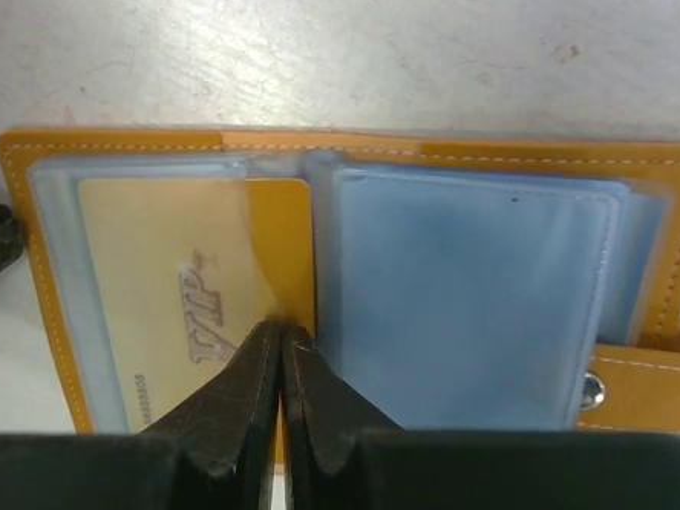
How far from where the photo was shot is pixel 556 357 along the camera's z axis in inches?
5.28

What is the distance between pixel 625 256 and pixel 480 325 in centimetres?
3.4

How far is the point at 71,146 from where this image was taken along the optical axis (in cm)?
13.9

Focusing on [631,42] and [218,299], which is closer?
[631,42]

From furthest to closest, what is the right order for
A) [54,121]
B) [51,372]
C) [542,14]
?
[51,372] → [54,121] → [542,14]

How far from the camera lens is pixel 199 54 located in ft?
0.420

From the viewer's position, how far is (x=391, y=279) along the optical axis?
0.439 feet

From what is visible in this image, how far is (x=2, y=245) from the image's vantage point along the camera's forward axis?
0.470 feet

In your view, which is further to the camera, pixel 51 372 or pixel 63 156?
pixel 51 372

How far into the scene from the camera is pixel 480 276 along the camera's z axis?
129 millimetres

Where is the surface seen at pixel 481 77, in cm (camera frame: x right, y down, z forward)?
(2.8, -3.6, 12.4)

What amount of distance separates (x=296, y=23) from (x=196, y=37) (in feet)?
0.072

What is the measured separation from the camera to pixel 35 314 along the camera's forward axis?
16.7 centimetres

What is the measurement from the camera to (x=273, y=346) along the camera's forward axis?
126mm

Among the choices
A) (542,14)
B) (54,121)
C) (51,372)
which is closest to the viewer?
(542,14)

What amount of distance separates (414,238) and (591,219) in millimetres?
35

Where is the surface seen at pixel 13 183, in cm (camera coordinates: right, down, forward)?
(-8.1, -1.8, 14.4)

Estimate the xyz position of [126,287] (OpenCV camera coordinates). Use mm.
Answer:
(-54, 8, 149)

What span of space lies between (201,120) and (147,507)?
113mm

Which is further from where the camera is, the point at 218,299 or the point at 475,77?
the point at 218,299

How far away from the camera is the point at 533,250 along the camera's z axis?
0.125m

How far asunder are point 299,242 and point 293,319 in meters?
0.021

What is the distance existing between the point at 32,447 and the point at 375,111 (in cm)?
10.9
